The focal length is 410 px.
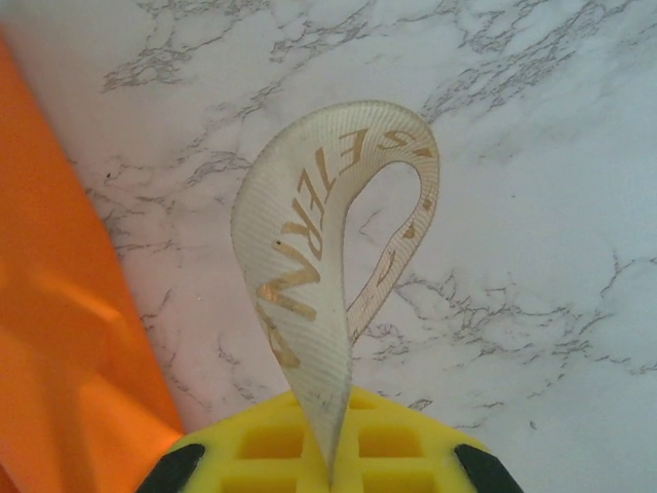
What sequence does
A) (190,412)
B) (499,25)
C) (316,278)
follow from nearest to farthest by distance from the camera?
(316,278)
(499,25)
(190,412)

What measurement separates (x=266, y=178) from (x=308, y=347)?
0.030m

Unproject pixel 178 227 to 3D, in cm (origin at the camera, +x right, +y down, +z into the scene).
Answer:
(-8.6, -1.3, 23.2)

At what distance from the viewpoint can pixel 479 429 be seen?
0.583 feet

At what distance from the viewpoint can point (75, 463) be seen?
17.2cm

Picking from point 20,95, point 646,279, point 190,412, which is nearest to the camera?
point 646,279

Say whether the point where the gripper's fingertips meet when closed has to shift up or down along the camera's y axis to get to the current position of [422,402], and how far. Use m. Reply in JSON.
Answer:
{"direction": "down", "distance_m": 0.034}

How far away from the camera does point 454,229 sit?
184 mm

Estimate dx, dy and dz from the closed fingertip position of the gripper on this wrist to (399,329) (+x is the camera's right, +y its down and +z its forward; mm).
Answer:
(33, 1, 97)

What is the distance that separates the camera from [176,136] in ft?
0.769

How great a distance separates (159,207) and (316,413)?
0.662 ft

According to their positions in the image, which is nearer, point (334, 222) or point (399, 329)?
point (334, 222)

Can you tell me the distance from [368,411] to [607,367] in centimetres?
13.9

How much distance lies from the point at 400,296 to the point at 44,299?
0.554 ft

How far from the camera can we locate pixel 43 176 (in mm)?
231

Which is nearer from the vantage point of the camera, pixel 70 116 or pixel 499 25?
pixel 499 25

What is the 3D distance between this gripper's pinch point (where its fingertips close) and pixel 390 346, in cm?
10.3

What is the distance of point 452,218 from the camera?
0.607 feet

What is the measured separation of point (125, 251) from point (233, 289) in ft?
0.255

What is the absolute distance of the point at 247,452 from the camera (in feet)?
0.223

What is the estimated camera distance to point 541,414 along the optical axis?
0.171 m

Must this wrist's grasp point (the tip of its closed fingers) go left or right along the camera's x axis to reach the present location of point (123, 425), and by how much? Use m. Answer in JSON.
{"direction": "left", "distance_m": 0.097}

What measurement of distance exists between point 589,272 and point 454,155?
7.6 cm

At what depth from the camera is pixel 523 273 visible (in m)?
0.175

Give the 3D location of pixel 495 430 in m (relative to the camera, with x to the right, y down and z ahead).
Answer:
(0.073, 0.079, 0.176)

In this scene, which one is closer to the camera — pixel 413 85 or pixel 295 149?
pixel 295 149

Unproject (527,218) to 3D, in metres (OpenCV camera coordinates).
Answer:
(0.087, -0.014, 0.175)
